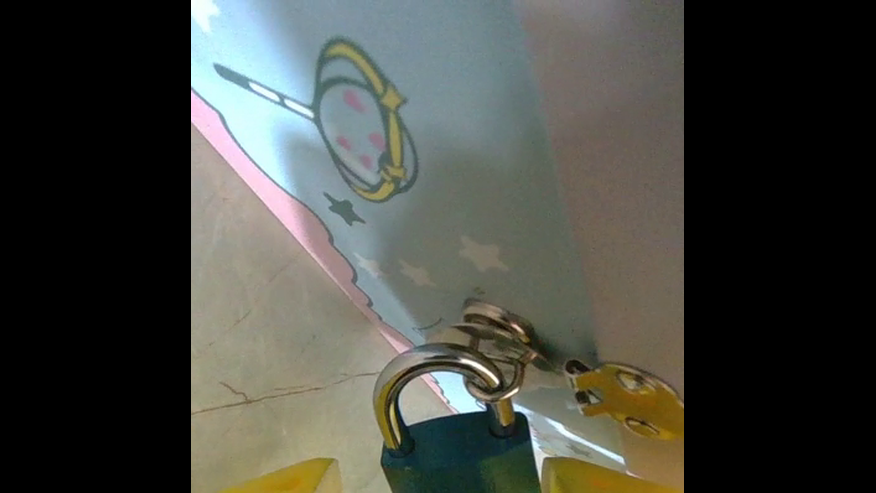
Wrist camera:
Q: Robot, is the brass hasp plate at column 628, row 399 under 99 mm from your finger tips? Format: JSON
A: {"result": true}
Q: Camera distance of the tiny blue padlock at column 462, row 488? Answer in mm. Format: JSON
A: {"result_mm": 80}
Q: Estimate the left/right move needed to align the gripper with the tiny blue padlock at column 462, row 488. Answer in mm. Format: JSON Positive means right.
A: {"right_mm": 4}
